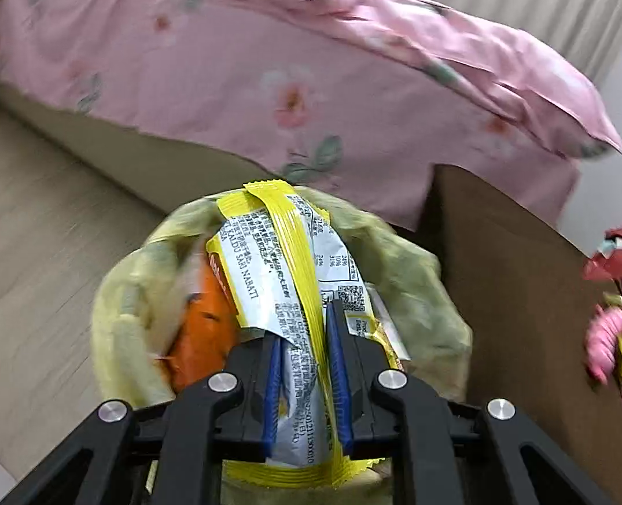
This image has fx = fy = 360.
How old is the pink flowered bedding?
I can't tell its age from a photo.
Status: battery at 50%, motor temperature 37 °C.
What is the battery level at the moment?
The battery is at 50%.
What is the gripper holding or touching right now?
It's gripping a crumpled yellow and white wrapper covered in printed text.
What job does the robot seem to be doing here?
Putting trash in a bin
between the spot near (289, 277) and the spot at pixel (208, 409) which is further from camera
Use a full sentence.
Between the spot near (289, 277) and the spot at pixel (208, 409), the more distant from the lens is the spot near (289, 277).
